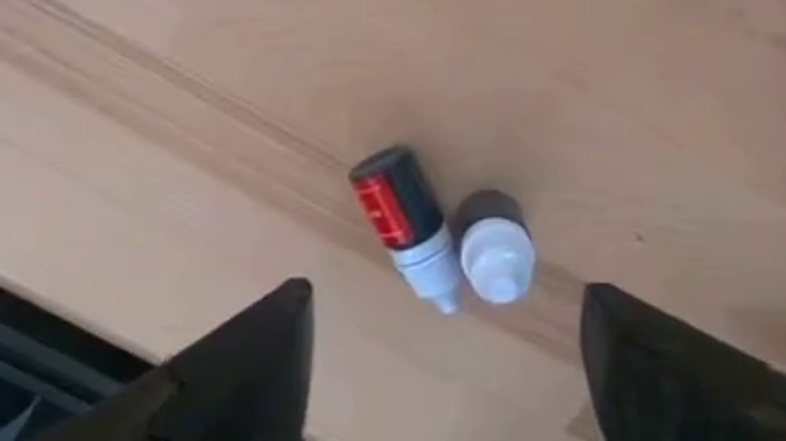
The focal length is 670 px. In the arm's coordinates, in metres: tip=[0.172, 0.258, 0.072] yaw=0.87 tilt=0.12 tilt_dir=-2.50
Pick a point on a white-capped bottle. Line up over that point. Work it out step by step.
White-capped bottle: pixel (495, 251)
Where the gripper would land: (466, 160)
Gap right in the image ≈ 0.007 m
Gap up in the image ≈ -0.015 m
Image right, in the arm's axes = (cos(yaw), sin(yaw)) = (cos(0.87), sin(0.87)) = (0.645, 0.764)
Image up, in the arm's axes = (-sin(yaw), cos(yaw)) = (-0.764, 0.645)
Move = gap right × image right + gap up × image up = 0.007 × (0.645, 0.764) + (-0.015) × (-0.764, 0.645) = (0.016, -0.004) m
Target = tip + move = (0.172, 0.258) + (0.016, -0.004) = (0.188, 0.254) m
Distance to move = √(0.016² + (-0.004)²) = 0.016 m
Lined up to begin with (within 0.02 m)? 0.016 < 0.02, so yes
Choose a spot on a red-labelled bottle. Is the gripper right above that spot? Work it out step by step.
Red-labelled bottle: pixel (401, 220)
Where the gripper would land: (466, 160)
Gap right in the image ≈ -0.017 m
Gap up in the image ≈ -0.012 m
Image right, in the arm's axes = (cos(yaw), sin(yaw)) = (cos(0.87), sin(0.87)) = (0.645, 0.764)
Image up, in the arm's axes = (-sin(yaw), cos(yaw)) = (-0.764, 0.645)
Move = gap right × image right + gap up × image up = -0.017 × (0.645, 0.764) + (-0.012) × (-0.764, 0.645) = (-0.002, -0.021) m
Target = tip + move = (0.172, 0.258) + (-0.002, -0.021) = (0.170, 0.237) m
Distance to move = √((-0.002)² + (-0.021)²) = 0.021 m
Lined up (within 0.02 m)? 0.021 ≥ 0.02, so no
